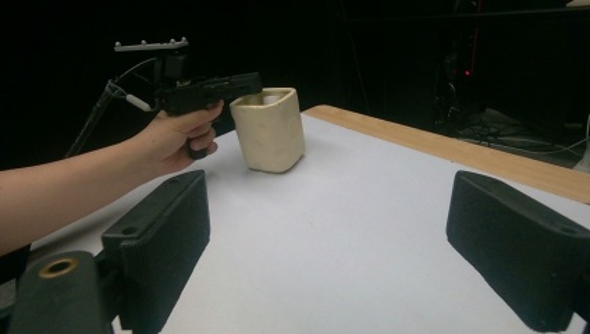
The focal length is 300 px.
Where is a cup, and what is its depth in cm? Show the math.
Position in the image: (269, 130)
Opposite edges: (239, 136), (300, 126)
Apparent size = √((300 - 239)² + (136 - 126)²) = 62 px
Actual size ≈ 9.2 cm
Distance from the camera = focal length × actual size / apparent size = 300 × 9.2 / 62 = 44.5 cm
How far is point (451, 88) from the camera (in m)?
1.776
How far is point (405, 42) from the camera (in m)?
1.549
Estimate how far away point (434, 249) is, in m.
0.288
